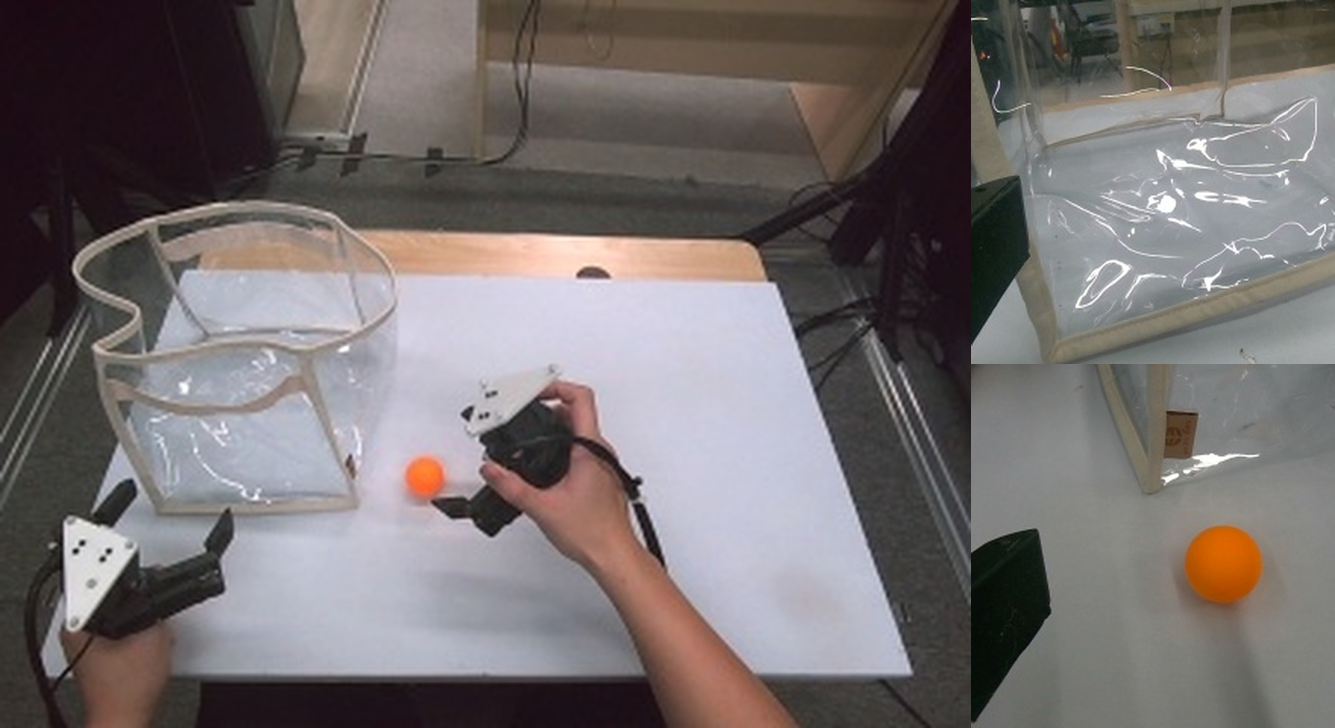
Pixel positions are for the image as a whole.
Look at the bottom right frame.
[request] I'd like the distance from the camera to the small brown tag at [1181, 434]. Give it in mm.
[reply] 186 mm.
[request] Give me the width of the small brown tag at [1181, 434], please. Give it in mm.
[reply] I'd put it at 16 mm.
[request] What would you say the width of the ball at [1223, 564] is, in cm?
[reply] I'd estimate 3.9 cm.
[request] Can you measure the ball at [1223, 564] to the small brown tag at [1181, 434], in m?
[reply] Roughly 0.079 m in a straight line.
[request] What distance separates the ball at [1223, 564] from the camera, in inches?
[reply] Maybe 6.3 in.
